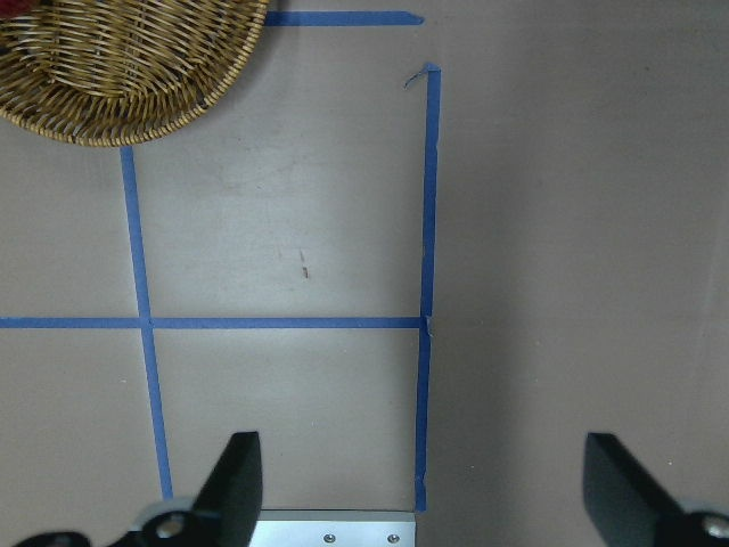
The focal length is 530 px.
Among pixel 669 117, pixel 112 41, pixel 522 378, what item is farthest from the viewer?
pixel 522 378

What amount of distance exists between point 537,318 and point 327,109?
24.2cm

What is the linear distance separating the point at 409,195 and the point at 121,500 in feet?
1.302

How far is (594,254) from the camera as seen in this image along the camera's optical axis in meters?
0.436

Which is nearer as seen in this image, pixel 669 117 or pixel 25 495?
pixel 669 117

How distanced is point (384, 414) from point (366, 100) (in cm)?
26.8

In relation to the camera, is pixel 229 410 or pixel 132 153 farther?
pixel 229 410

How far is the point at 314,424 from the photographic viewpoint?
480 mm

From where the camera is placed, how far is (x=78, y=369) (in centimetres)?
46.4

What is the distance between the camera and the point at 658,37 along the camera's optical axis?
0.388m

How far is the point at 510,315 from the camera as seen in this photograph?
450 millimetres

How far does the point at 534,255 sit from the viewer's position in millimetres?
436

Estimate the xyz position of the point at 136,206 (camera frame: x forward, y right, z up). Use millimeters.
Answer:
(422, -189, 53)

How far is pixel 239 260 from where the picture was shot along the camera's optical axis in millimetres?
436

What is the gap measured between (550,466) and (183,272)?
0.372 m

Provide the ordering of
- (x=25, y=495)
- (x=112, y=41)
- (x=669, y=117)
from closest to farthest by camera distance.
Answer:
(x=112, y=41)
(x=669, y=117)
(x=25, y=495)

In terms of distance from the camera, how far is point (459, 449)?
1.600 ft

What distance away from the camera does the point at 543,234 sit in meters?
0.431

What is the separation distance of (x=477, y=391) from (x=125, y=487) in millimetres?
342

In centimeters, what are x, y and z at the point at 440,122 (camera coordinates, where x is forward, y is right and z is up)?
(40.5, 5.0, 11.5)

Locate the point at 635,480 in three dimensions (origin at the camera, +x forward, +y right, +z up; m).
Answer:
(0.110, 0.054, -0.043)

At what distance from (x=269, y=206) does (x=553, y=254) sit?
0.764 feet
